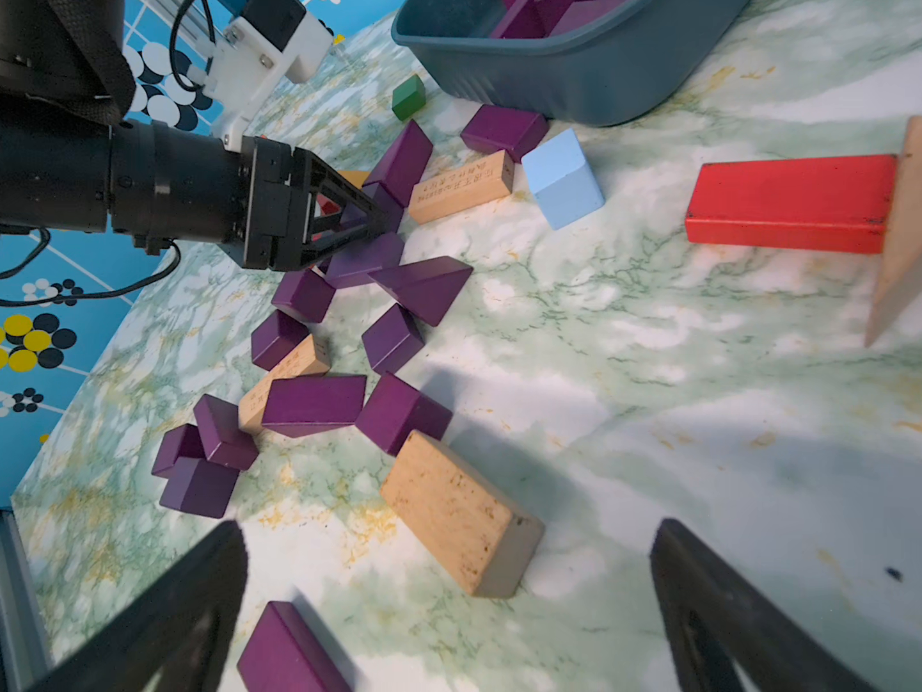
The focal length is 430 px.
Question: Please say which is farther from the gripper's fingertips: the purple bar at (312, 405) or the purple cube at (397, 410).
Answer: purple bar

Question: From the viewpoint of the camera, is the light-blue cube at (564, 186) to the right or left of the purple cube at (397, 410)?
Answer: right

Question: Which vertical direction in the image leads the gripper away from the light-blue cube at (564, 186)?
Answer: down

